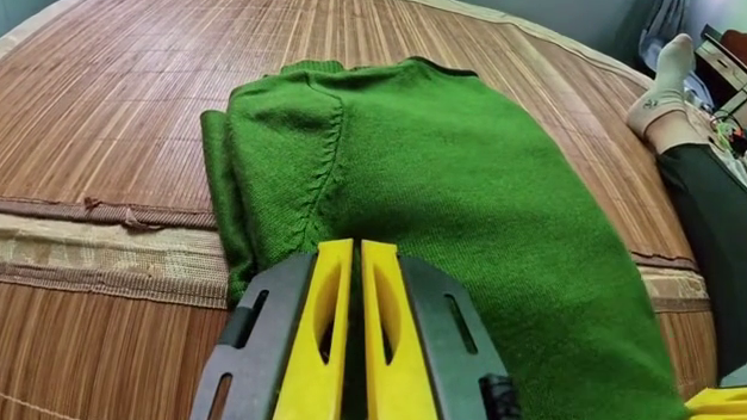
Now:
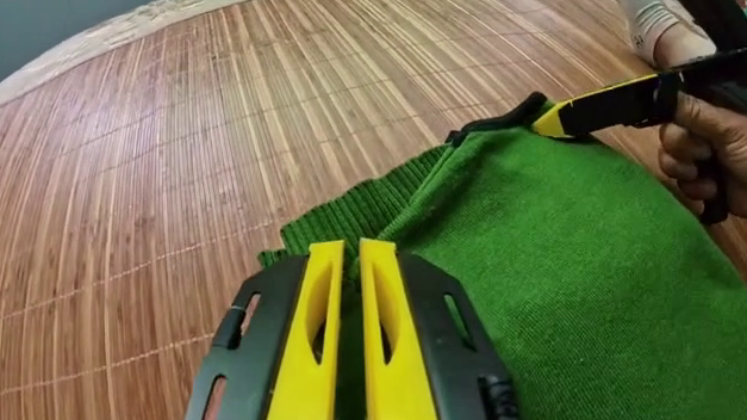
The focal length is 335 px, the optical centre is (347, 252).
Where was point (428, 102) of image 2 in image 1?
hidden
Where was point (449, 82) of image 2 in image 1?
hidden
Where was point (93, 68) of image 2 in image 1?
out of view
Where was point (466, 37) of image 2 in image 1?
[462, 52]
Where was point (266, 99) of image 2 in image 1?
[307, 34]
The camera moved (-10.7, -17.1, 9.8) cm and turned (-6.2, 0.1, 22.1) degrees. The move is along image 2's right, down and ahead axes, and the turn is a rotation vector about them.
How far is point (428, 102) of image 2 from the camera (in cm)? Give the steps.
In image 1: hidden, so can't triangulate
Depth ≈ 28.9 cm
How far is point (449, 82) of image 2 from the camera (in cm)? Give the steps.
In image 1: hidden, so can't triangulate
Depth ≈ 30.4 cm
